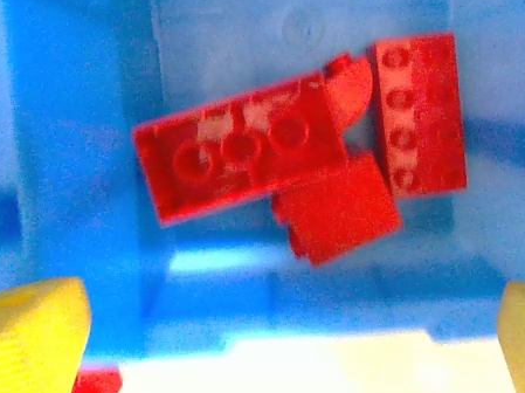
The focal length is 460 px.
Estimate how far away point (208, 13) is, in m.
0.19
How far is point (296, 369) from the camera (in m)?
0.21
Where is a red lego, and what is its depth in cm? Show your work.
Pixel: (416, 97)
Opposite edges: (411, 38), (426, 194)
Size in pixels = sqrt((426 - 411)^2 + (194 - 38)^2) = 157 px
Physical size: about 6.2 cm
Depth = focal length * physical size / size in pixels = 460 * 6.2 / 157 = 18.2 cm
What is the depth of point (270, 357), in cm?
21.3
